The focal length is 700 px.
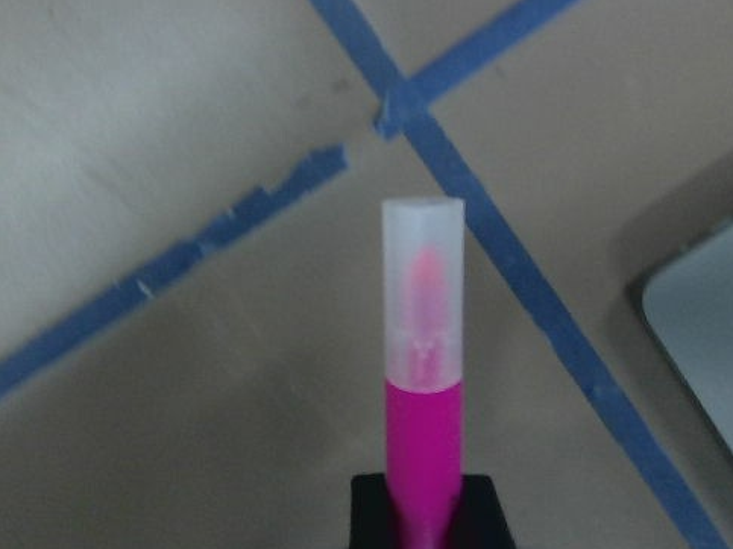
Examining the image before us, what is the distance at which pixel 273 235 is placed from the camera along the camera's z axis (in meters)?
0.20

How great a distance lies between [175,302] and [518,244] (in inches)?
4.00

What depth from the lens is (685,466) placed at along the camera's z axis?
21.5cm

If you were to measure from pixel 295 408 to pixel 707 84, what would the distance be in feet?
0.50

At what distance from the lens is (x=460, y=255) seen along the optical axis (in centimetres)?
13.8

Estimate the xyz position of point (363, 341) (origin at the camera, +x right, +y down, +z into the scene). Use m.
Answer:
(-0.001, 0.020, 0.208)

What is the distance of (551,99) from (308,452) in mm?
126

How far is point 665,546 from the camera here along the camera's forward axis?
0.22m

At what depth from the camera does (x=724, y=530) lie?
8.55 inches

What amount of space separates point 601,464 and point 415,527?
0.322ft

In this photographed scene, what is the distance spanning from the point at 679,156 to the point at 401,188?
0.265ft

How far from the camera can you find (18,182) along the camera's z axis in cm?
20.1

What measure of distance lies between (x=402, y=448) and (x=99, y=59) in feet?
0.45

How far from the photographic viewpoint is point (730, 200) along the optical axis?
0.673 ft

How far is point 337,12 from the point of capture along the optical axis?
0.646ft

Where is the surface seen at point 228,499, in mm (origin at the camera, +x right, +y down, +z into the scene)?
(-42, 68, 213)

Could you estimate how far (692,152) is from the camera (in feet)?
0.67

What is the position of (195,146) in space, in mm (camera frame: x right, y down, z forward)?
(-49, -37, 200)
